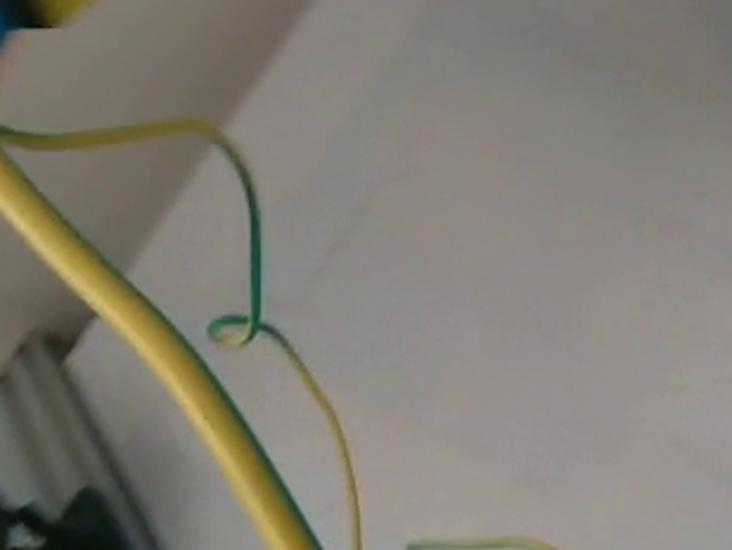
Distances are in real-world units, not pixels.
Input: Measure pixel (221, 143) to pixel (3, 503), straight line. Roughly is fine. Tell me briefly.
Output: The straight-line distance between pixel (221, 143) and pixel (3, 503) is 31 cm.
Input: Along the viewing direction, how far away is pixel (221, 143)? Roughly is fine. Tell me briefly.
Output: From the lens, pixel (221, 143) is about 69 cm away.
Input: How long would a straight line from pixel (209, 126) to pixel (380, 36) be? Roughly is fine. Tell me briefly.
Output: The distance of pixel (209, 126) from pixel (380, 36) is about 20 cm.
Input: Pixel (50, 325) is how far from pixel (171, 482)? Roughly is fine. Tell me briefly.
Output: The estimated distance from pixel (50, 325) to pixel (171, 482) is 28 cm.
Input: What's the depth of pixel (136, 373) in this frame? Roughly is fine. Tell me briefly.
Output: Pixel (136, 373) appears at a camera distance of 63 cm.
